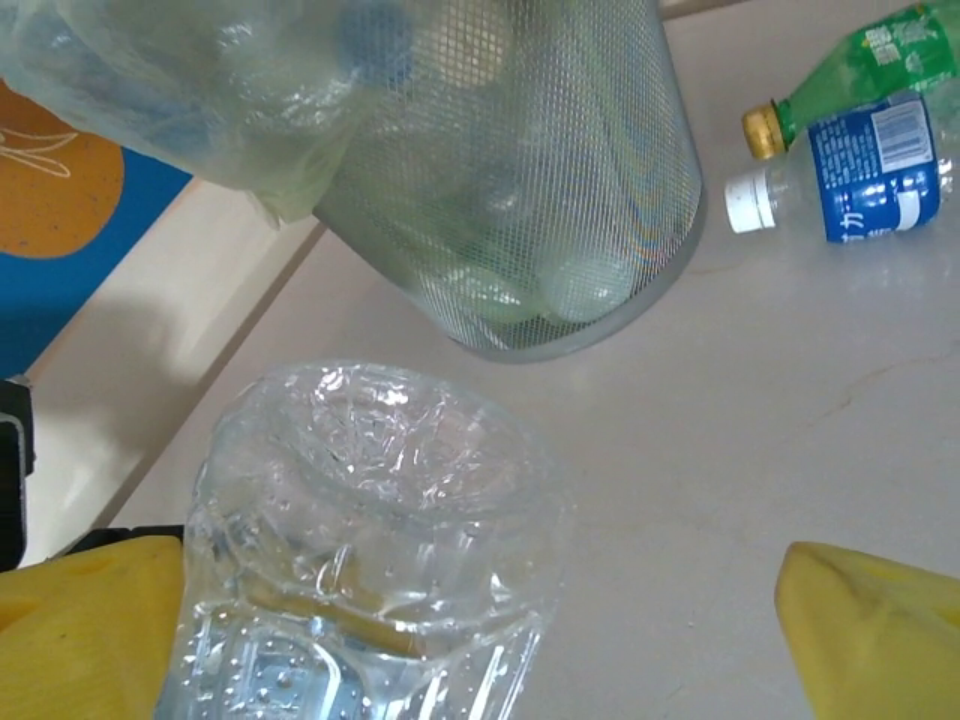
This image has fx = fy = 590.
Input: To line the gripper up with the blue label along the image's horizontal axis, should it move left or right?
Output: right
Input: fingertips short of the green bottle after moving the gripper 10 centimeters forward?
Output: yes
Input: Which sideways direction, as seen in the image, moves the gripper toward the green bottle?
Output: right
